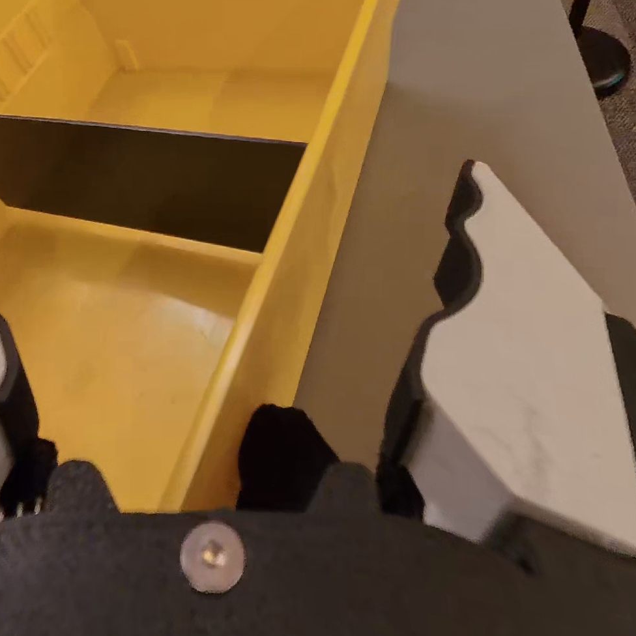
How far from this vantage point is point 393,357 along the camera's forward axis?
0.222 m

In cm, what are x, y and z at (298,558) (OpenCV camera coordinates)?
(-0.3, 2.2, 5.7)

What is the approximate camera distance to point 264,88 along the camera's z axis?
11.26 inches

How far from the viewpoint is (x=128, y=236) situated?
0.810 ft

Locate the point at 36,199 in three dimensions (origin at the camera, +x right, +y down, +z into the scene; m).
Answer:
(-0.144, -0.059, 0.239)

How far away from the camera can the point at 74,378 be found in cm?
22.1

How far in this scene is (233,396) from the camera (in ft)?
0.392

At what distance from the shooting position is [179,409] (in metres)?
0.213

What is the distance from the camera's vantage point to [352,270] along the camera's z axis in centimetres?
24.0

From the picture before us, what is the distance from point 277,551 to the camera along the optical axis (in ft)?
0.185

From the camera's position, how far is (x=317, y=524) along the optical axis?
0.059 meters
